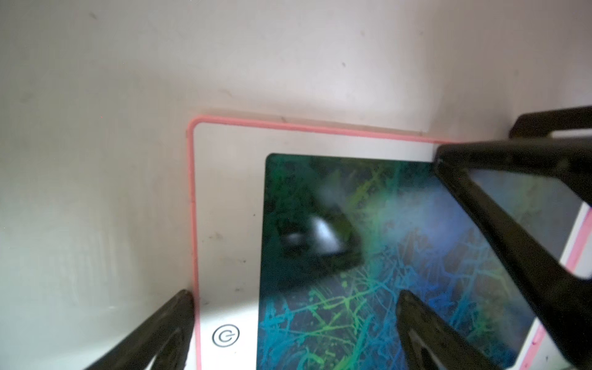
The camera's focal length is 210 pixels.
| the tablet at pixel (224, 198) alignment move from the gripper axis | left: 27 mm; up: 47 mm |
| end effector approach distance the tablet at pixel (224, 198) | 7 mm |
